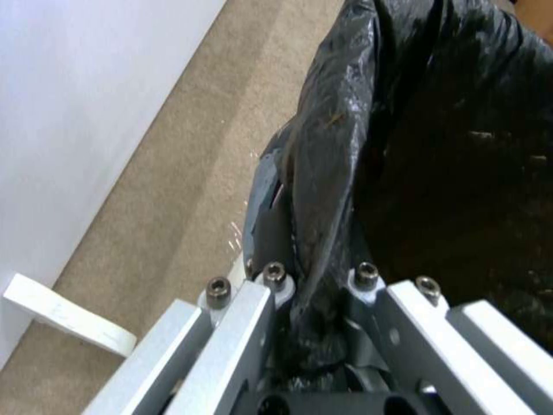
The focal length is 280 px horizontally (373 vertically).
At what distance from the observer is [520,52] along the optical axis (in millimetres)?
140

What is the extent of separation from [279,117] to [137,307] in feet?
1.441

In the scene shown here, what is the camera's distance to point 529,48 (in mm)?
138

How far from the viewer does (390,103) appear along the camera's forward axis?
0.514 ft

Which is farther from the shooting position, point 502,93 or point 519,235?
point 519,235

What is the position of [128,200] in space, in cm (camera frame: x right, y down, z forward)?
(-26.8, -0.8, 51.5)

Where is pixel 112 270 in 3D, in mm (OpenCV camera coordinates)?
(-271, 79, 465)

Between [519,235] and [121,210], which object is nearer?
[519,235]

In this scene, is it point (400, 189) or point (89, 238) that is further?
point (89, 238)

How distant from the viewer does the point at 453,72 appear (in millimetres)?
152

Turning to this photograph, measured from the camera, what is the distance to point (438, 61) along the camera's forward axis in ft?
0.488

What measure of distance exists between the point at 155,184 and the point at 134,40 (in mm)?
192

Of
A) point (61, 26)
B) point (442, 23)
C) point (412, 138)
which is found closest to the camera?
point (442, 23)

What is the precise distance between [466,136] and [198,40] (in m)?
0.644

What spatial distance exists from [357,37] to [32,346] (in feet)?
1.697

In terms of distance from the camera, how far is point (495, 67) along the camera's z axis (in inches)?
5.78

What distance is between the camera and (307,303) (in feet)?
0.303

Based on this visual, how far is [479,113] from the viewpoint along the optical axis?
6.46 inches

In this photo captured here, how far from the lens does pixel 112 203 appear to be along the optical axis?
50.5cm

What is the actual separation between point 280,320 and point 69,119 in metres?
0.387

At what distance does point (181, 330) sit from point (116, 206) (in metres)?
0.501

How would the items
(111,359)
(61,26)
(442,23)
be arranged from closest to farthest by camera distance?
1. (442,23)
2. (61,26)
3. (111,359)

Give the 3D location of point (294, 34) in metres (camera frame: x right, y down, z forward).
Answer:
(0.054, -0.379, 0.830)
